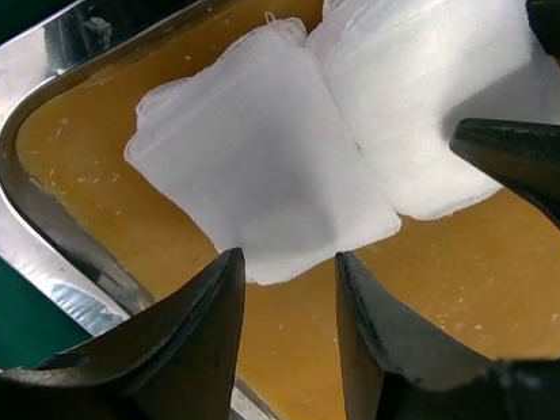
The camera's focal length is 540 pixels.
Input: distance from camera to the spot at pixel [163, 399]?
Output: 2.7 inches
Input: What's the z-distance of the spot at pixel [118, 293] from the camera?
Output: 6.3 inches
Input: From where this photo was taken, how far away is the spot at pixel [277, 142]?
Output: 5.2 inches
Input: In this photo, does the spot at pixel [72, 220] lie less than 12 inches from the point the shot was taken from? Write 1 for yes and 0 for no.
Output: 1
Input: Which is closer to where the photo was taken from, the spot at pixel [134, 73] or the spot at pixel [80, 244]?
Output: the spot at pixel [134, 73]
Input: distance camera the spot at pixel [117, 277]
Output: 6.3 inches
